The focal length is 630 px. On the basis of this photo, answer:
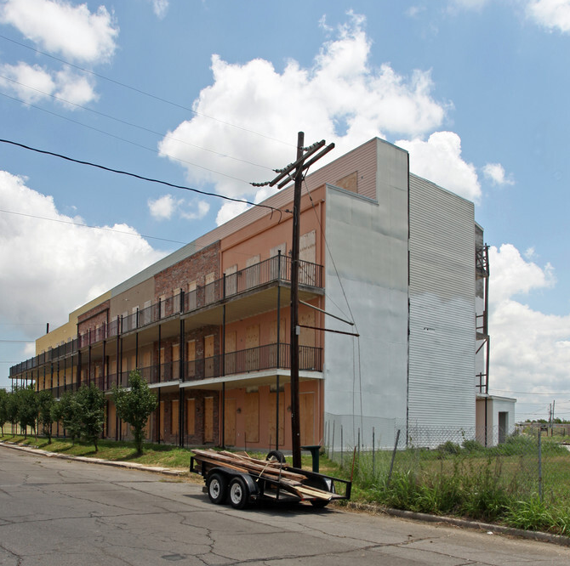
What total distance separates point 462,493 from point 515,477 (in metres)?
0.97

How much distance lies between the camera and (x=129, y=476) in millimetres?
18640

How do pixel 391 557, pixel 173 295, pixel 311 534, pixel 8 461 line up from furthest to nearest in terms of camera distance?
pixel 173 295, pixel 8 461, pixel 311 534, pixel 391 557

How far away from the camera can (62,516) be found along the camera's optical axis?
1008 cm

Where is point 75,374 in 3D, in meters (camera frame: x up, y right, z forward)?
(-7.61, -17.42, 52.19)

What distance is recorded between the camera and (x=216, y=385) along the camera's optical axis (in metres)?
28.6

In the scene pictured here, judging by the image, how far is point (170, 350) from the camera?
116ft

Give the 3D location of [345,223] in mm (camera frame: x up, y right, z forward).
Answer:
(2279, 2318, 24371)

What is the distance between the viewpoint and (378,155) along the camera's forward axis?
84.2ft

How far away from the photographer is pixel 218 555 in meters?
7.57

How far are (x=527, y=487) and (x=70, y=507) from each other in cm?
794

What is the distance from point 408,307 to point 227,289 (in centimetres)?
807

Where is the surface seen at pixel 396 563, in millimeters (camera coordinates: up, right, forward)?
(-3395, 1343, 7628)

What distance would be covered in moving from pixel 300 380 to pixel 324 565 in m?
15.8

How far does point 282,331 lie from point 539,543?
1624 centimetres

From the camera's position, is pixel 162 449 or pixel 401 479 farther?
pixel 162 449

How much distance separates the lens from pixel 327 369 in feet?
74.9

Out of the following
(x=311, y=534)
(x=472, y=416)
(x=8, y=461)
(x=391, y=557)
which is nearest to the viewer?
(x=391, y=557)

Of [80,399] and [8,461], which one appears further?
[80,399]

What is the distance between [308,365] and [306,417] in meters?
2.09

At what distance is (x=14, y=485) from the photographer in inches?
570

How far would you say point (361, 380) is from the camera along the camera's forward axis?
78.9ft

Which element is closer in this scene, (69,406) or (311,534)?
(311,534)
